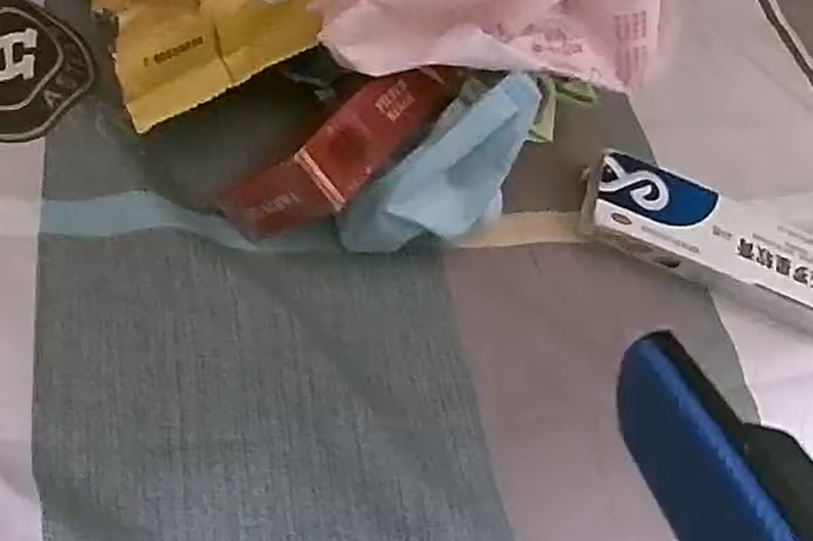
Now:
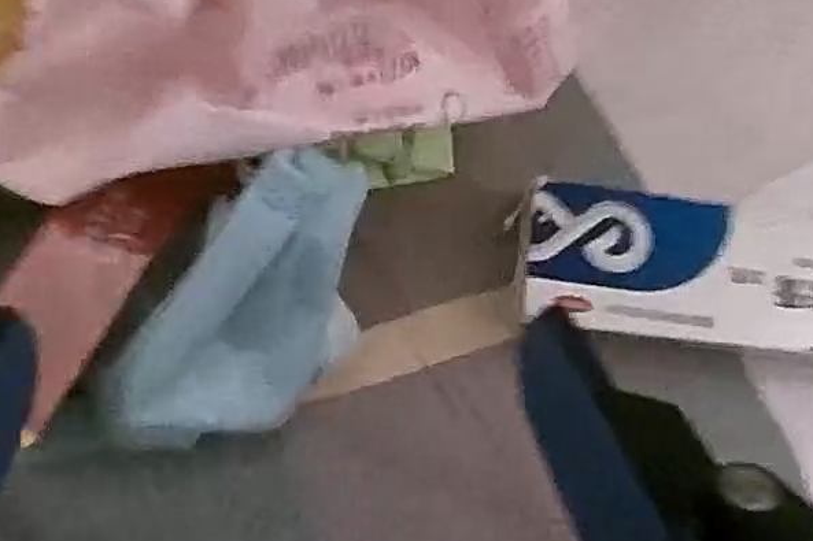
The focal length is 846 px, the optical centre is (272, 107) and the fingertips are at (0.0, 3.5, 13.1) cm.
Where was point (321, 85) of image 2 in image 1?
[535, 46]
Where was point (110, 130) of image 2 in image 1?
[422, 40]
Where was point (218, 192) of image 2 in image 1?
[450, 99]
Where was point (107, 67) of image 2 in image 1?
[438, 7]
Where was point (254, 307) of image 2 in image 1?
[471, 160]
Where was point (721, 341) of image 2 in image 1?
[703, 263]
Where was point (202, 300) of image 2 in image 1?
[452, 145]
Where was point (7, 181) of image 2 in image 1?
[349, 56]
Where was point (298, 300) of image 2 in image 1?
[494, 163]
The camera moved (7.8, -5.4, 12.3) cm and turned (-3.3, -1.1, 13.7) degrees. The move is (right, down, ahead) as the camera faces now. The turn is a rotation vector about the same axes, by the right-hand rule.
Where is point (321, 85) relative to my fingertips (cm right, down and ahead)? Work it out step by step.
Match in image 1: (535, 46)
Lens distortion: too large to triangulate
Estimated depth ≈ 14.9 cm
Right of the camera = (x − centre x) × depth / focal length = (321 − 272) × 14.9 / 846 = 0.9 cm
Down from the camera = (y − centre y) × depth / focal length = (85 − 107) × 14.9 / 846 = -0.4 cm
From the fingertips = (right, down, depth) − fingertips = (0.9, -0.4, 14.9) − (0.0, 3.5, 13.1) = (0.9, -3.9, 1.8) cm
Between the fingers? no
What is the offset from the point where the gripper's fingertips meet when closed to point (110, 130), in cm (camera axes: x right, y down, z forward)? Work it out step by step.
Match in image 1: (422, 40)
Lens distortion: small
With the camera's turn undone = (422, 40) rotated by (3.3, 1.1, -13.7) degrees = (414, -45)
Parallax in x = 414 − 110 = 304 px
Pixels from centre = 414 − 272 = 142 px
Depth = (focal length × move right − pixels from centre × move ahead) / parallax = (846 × 7.8 − 142 × 12.3) / 304 = (6598.8 − 1746.6) / 304 = 4852.2 / 304 = 16.0 cm
Right of the camera = (x − centre x) × depth / focal length = (110 − 272) × 16.0 / 846 = -3.1 cm
Down from the camera = (y − centre y) × depth / focal length = (130 − 107) × 16.0 / 846 = 0.4 cm
From the fingertips = (right, down, depth) − fingertips = (-3.1, 0.4, 16.0) − (0.0, 3.5, 13.1) = (-3.1, -3.1, 2.9) cm
Between the fingers? no
